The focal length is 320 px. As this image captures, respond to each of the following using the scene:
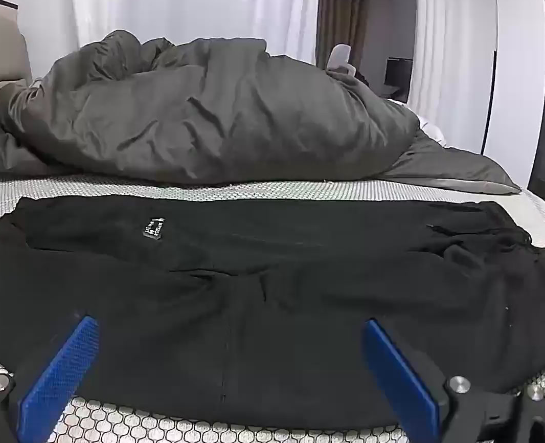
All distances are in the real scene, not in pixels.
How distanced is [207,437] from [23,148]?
74.6 cm

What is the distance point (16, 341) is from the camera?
0.20 metres

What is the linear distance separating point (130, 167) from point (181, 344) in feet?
1.61

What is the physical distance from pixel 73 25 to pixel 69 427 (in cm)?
204.8

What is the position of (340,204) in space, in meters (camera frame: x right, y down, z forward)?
(0.120, -0.030, 0.554)

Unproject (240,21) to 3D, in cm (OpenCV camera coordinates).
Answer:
(-15.4, -117.7, 158.7)

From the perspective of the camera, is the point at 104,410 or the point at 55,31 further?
the point at 55,31

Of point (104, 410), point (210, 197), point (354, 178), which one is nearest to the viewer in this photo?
point (104, 410)

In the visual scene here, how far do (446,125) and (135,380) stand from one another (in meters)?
2.27

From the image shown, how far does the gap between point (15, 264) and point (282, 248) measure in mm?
344

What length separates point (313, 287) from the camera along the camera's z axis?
34.9 cm

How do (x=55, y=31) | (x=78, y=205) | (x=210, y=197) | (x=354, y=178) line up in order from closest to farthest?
(x=78, y=205), (x=210, y=197), (x=354, y=178), (x=55, y=31)

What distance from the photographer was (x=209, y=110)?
65.4cm

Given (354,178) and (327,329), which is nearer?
(327,329)

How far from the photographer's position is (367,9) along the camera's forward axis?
3.39 m

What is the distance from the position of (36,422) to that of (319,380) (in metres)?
0.22

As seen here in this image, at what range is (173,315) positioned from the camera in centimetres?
28.3

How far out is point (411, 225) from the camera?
0.51m

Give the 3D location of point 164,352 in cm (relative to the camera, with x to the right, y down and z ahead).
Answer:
(-8.9, 11.0, 23.9)

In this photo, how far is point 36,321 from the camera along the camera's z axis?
221 mm

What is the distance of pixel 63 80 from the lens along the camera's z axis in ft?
2.27

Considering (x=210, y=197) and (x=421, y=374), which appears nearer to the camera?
(x=421, y=374)

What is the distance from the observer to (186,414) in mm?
191
